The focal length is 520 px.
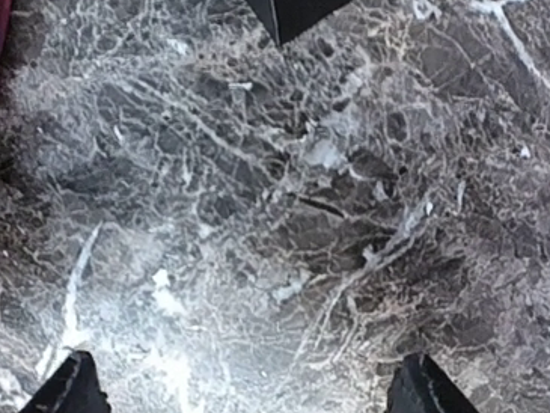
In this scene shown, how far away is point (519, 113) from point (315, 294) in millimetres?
104

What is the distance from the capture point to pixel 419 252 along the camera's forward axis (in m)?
0.18

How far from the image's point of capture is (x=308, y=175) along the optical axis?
0.19 metres

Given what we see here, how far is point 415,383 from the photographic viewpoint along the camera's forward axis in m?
0.07

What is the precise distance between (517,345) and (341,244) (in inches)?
3.24

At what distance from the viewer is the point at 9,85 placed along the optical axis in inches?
7.57

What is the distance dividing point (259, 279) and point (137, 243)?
4.8 cm

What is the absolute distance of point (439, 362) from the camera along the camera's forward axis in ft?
0.61

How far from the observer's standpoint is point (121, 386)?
0.19 m

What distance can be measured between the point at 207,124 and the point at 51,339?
108mm

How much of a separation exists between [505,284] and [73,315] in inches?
6.67

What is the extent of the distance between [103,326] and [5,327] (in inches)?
1.85

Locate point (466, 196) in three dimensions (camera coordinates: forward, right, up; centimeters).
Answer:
(18.4, 7.1, 0.4)

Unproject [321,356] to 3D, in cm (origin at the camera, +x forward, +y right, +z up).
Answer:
(18.7, 1.8, -5.6)

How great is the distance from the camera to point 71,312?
0.19m

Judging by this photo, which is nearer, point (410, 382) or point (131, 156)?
point (410, 382)

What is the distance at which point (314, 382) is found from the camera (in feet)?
0.61

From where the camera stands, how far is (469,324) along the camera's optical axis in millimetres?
184

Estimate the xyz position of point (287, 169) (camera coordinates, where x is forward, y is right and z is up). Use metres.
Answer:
(0.187, 0.004, 0.013)

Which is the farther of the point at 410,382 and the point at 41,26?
the point at 41,26

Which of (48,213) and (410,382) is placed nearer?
(410,382)
